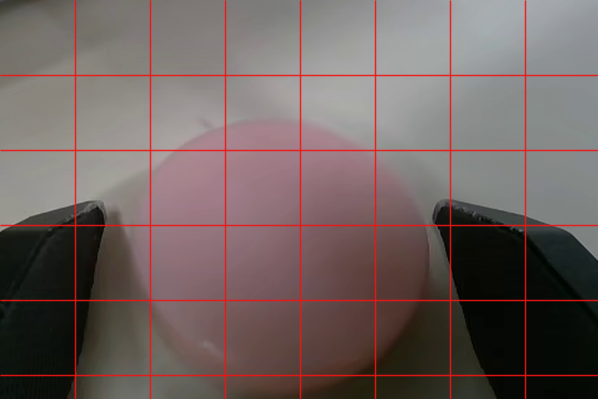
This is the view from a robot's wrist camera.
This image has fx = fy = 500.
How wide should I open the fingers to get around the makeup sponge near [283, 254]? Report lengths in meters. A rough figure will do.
~0.05m

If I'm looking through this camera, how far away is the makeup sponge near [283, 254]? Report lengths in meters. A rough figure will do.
~0.08m

